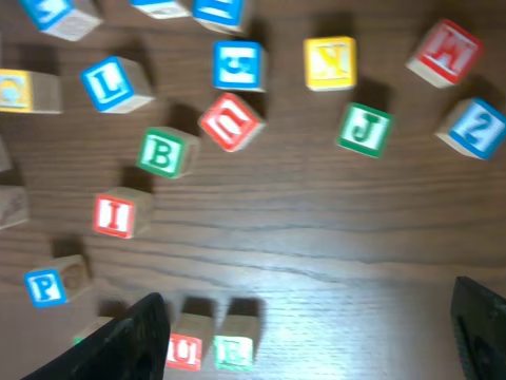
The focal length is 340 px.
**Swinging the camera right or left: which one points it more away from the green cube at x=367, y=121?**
Left.

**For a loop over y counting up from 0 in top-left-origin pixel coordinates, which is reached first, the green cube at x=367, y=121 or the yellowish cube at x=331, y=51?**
The yellowish cube.

